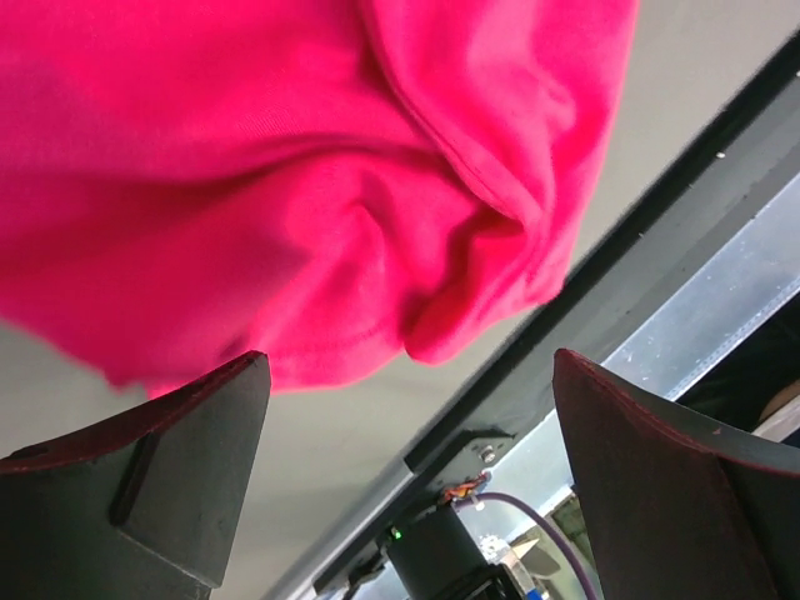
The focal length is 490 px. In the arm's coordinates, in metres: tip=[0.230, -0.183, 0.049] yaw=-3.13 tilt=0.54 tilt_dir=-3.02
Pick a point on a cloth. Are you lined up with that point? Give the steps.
Cloth: pixel (331, 186)
Spot straight below the gripper: (369, 309)
Error right in the picture: about -0.006 m
Error up in the picture: about 0.050 m
Picture right, in the arm's axes = (cos(yaw), sin(yaw)) = (cos(-3.13), sin(-3.13)) = (-1.000, -0.012)
Picture up, in the arm's axes = (-sin(yaw), cos(yaw)) = (0.012, -1.000)
Move = error right * picture right + error up * picture up = -0.006 * (-1.000, -0.012) + 0.050 * (0.012, -1.000) = (0.007, -0.050) m
New position = tip + move = (0.230, -0.183) + (0.007, -0.050) = (0.237, -0.233) m
Length of the move = sqrt(0.007^2 + (-0.050)^2) = 0.050 m
Lined up (within 0.02 m)? 0.050 >= 0.02, so no
